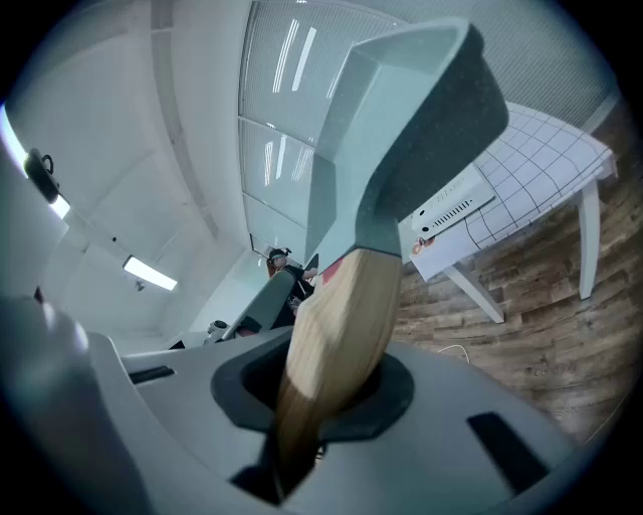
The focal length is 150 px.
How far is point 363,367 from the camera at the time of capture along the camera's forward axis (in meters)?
0.055

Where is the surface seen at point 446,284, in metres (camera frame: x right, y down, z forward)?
(0.994, 0.233, 0.990)

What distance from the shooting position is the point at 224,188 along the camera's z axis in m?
2.078

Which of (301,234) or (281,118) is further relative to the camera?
(301,234)

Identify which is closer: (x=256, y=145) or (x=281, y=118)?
(x=281, y=118)

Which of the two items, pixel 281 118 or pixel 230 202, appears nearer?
pixel 281 118

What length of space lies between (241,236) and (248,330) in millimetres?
3671

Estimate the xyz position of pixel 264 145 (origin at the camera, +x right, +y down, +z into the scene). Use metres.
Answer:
(-0.550, -1.080, 1.269)

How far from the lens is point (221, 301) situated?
304.5cm

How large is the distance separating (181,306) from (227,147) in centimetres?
359.1

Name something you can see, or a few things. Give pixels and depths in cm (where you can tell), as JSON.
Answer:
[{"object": "pan", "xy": [402, 132]}, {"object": "handle", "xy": [337, 323], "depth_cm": 5.6}]

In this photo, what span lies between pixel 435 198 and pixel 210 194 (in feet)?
10.776

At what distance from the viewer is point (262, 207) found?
210.3 cm

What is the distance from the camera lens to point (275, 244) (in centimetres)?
287.8

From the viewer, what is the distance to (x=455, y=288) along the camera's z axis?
2.924ft

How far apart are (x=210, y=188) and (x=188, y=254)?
5.437ft

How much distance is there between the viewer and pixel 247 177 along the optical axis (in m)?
1.727

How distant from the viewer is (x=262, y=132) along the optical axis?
115.4 centimetres
